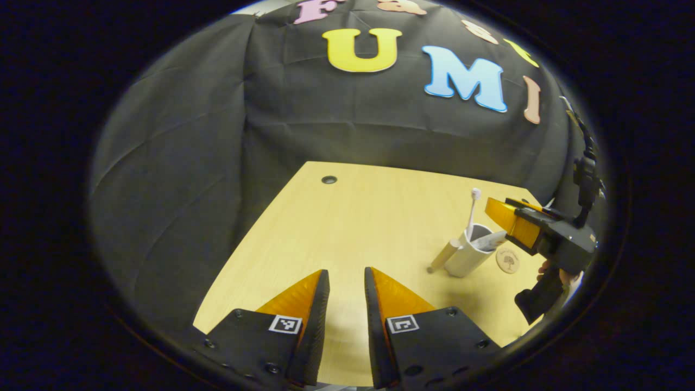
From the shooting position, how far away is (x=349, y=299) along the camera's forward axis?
267 mm

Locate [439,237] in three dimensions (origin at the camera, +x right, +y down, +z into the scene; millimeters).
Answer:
(236, 109, 393)

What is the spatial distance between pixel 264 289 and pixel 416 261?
32.7cm

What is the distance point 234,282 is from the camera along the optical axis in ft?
0.907

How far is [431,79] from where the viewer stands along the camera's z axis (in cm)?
49.3

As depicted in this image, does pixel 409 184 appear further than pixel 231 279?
Yes

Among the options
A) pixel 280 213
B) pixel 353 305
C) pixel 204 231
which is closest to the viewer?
pixel 353 305

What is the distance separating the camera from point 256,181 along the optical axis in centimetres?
93.9

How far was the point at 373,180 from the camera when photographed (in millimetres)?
636

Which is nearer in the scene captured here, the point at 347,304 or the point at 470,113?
the point at 347,304

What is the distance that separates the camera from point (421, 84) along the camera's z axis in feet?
1.720

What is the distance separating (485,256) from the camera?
222mm

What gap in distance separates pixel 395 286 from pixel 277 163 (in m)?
0.905

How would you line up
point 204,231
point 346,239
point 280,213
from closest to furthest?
point 346,239 → point 280,213 → point 204,231

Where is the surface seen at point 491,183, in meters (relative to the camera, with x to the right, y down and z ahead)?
(0.708, -0.093, 0.638)

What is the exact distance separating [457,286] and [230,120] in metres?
1.123

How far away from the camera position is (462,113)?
53.3 centimetres

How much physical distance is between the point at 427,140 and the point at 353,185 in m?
0.396

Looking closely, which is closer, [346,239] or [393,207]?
[346,239]

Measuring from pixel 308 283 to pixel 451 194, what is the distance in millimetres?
614

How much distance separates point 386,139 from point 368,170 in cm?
17.4

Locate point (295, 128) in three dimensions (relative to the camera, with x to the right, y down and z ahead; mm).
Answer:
(-252, -390, 751)

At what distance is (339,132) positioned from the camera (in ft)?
2.372
